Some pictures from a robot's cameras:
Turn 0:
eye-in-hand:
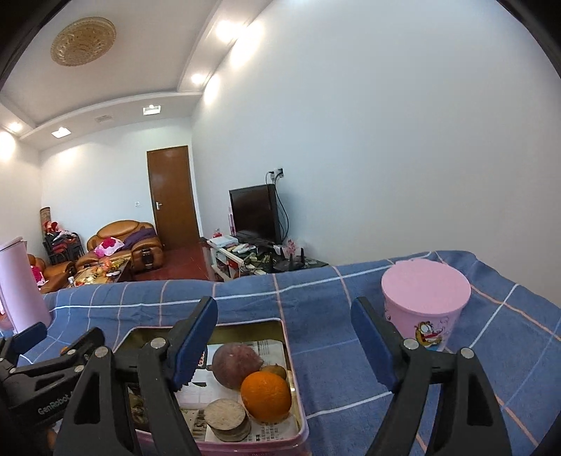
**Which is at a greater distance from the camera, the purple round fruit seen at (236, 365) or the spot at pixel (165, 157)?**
My answer is the spot at pixel (165, 157).

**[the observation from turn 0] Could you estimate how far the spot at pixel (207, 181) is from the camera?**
Looks like 322 cm.

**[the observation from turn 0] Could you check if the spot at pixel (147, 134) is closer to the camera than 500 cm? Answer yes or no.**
yes

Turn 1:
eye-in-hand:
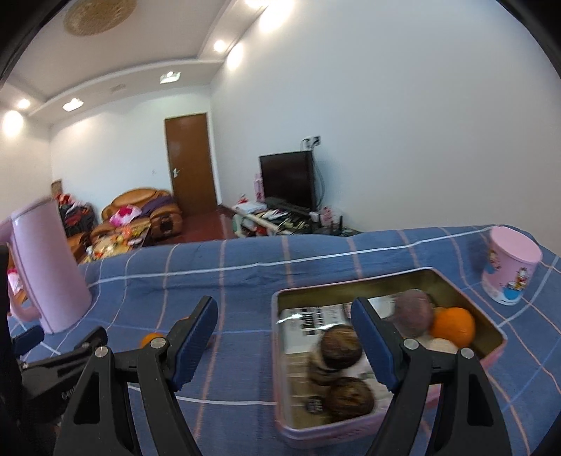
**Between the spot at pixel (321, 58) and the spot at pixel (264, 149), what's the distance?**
It comes to 121 cm.

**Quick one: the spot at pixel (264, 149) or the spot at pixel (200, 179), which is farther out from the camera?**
Probably the spot at pixel (200, 179).

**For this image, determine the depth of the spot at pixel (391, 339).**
Maybe 7 cm.

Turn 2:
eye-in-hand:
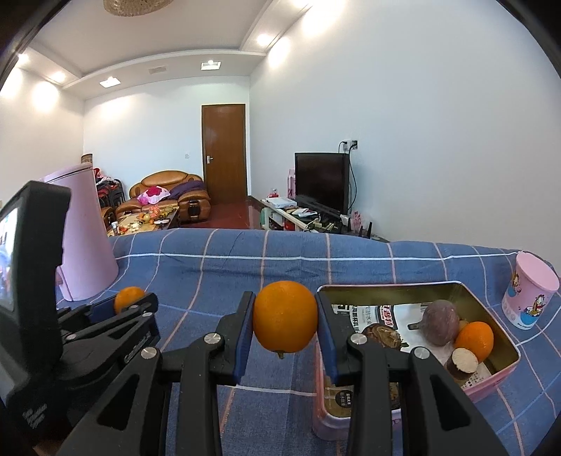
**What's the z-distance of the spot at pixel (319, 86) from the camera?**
165 cm from the camera.

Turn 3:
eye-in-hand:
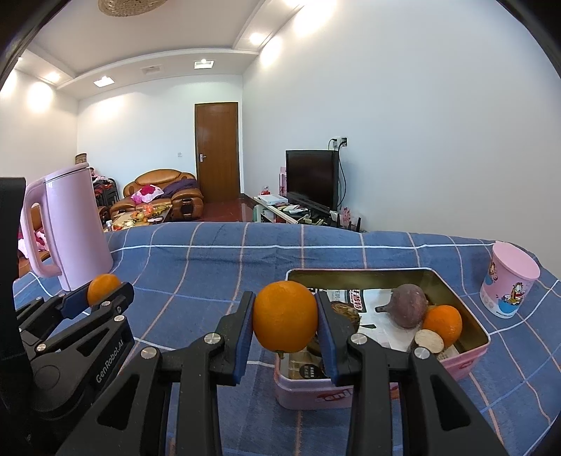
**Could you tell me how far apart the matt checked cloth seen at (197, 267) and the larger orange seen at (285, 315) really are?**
Somewhere around 25 cm.

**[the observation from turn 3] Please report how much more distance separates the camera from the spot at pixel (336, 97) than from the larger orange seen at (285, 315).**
That's about 132 cm.

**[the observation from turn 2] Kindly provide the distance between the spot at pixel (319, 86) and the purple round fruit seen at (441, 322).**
Roughly 217 cm.

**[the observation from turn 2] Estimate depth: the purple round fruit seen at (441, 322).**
Its depth is about 16 cm.

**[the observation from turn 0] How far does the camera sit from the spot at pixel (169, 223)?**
Maybe 386 cm.

